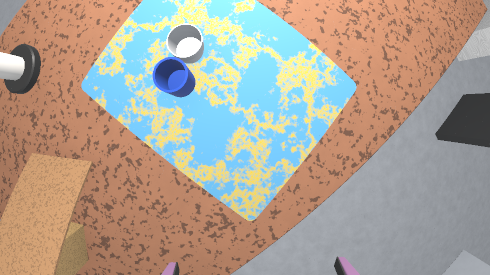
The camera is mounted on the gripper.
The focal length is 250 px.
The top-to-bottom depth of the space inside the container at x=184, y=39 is 45 mm.
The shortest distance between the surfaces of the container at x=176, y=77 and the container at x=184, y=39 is 5 mm.
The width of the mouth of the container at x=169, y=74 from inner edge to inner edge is 36 mm.
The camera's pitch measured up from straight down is 6 deg.
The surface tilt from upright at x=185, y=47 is 90 deg.
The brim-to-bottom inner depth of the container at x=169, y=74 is 65 mm.
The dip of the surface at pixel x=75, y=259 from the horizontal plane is 90 deg.
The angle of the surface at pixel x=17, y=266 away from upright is 44 deg.
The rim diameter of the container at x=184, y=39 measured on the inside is 43 mm.
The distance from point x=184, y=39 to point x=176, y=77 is 57 mm.
